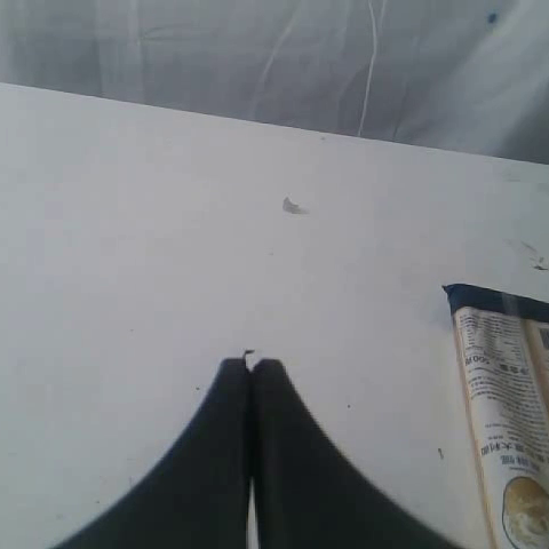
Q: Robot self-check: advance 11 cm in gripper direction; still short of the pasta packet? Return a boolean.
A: True
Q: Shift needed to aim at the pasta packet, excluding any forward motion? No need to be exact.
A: 15 cm right, 13 cm down
